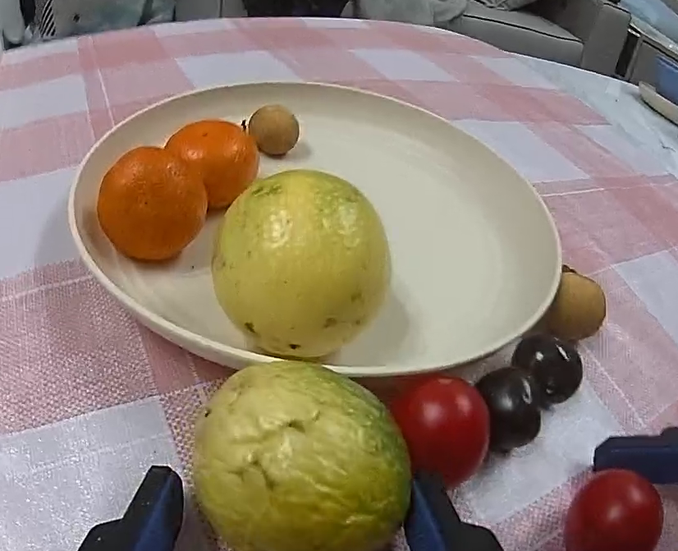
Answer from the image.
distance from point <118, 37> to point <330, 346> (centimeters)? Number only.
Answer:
45.2
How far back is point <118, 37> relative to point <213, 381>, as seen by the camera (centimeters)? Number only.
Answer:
27.5
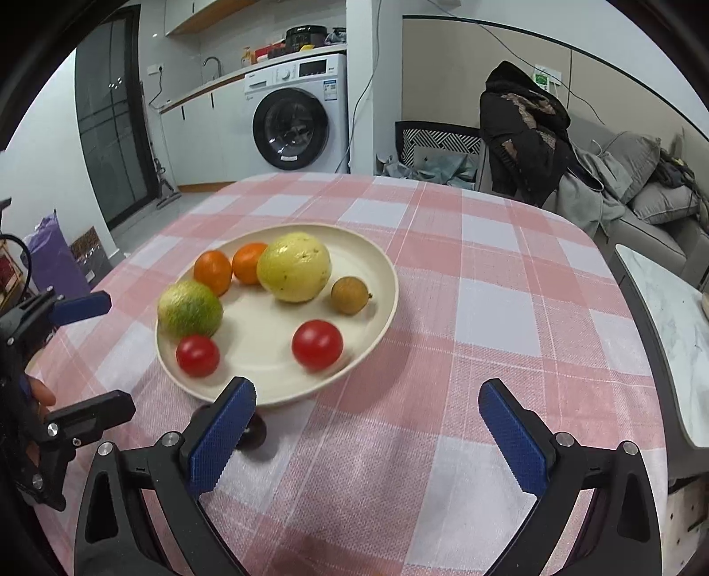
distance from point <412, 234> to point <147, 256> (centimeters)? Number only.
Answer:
38.8
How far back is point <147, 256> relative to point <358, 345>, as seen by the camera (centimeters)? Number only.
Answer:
12.0
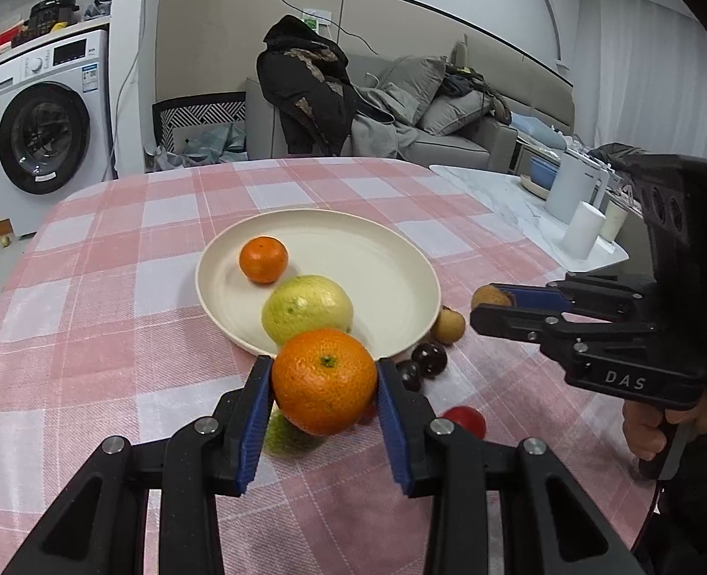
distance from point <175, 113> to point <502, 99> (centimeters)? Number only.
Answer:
200.9
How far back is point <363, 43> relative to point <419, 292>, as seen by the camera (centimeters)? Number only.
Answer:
129.2
